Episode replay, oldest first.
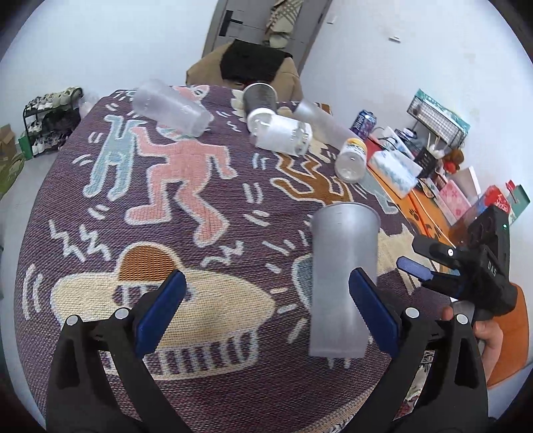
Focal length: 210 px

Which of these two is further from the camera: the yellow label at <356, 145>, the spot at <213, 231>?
yellow label at <356, 145>
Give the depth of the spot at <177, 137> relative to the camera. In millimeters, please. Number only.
324
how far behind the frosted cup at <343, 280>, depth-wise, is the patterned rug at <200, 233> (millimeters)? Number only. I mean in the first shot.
44
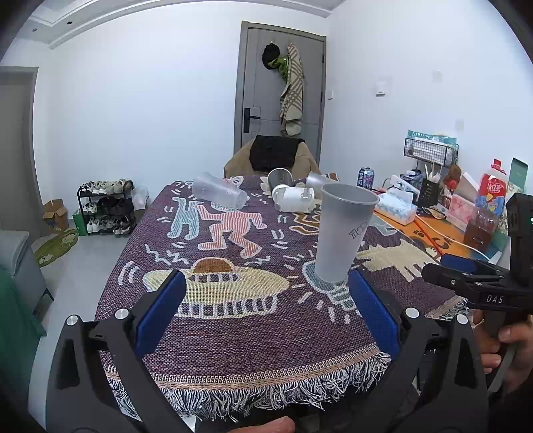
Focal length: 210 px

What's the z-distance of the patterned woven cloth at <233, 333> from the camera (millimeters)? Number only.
221
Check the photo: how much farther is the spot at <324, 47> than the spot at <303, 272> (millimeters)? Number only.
1235
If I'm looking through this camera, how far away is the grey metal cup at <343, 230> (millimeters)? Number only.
260
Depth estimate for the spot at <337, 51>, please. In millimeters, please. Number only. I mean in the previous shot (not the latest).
1129
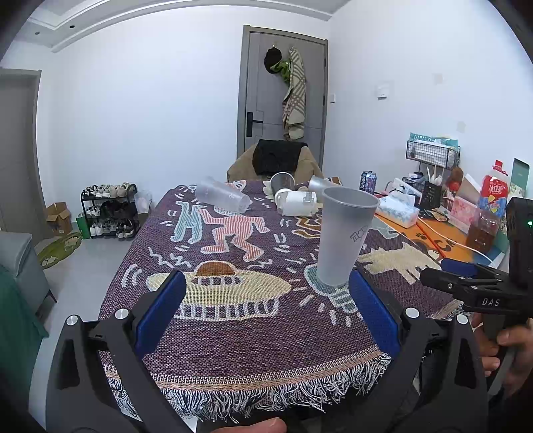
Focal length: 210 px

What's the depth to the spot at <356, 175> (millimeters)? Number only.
1545
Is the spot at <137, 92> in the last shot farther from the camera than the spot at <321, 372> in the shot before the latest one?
Yes.
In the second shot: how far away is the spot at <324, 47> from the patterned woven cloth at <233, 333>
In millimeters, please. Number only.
2423
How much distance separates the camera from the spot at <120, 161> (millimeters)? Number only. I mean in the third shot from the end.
248
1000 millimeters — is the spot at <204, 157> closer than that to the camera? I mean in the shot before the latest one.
No.
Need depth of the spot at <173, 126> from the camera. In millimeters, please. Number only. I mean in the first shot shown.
324
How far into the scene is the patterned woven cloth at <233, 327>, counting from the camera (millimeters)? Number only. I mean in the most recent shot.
235
